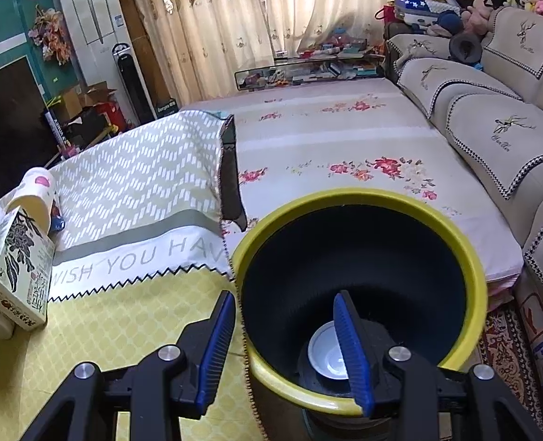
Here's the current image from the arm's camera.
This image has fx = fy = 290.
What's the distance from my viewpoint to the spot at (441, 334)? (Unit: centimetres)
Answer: 21.6 cm.
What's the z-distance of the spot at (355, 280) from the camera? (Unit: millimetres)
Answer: 339 mm.
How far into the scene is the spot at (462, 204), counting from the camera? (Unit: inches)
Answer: 34.9 in.
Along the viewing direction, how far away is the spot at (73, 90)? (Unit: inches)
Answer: 64.3 in.
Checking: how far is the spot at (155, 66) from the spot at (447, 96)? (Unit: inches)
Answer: 99.4 in.
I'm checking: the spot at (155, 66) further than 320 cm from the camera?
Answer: Nope.
